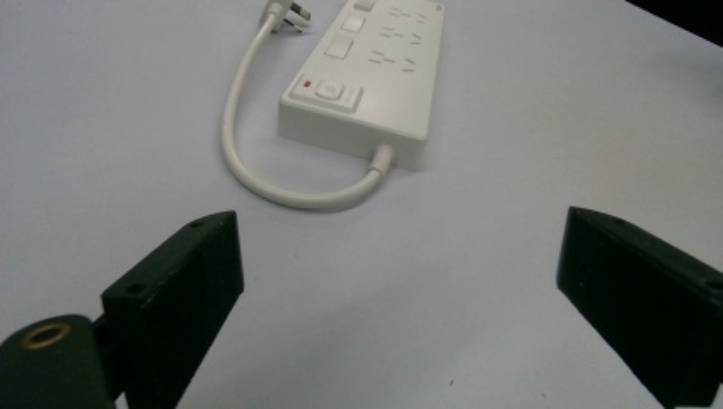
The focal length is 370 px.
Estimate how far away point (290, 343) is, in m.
0.14
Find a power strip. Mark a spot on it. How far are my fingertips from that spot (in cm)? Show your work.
Where the fingertips would meet: at (393, 229), depth ~ 11.4 cm
Power strip: at (355, 106), depth ~ 21.2 cm
Forward = object depth - fingertip depth = 21.2 - 11.4 = 9.8 cm
Right of the fingertips ~ -1.3 cm
Down from the fingertips ~ -6.4 cm
Straight-line distance = sqrt(forward**2 + right**2 + down**2) = sqrt(9.8**2 + (-1.3)**2 + (-6.4)**2) = 11.8 cm
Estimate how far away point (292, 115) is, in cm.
21.0
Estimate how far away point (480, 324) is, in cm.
16.3
